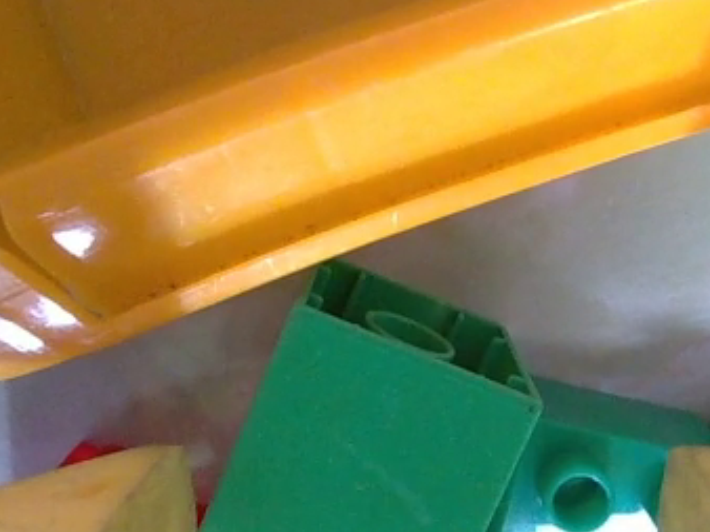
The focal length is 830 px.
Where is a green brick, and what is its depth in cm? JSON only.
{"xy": [395, 408], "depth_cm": 9.6}
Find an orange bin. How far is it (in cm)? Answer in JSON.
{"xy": [118, 41], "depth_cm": 11.6}
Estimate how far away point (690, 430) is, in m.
0.122
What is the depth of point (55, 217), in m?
0.077
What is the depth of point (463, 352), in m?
0.120
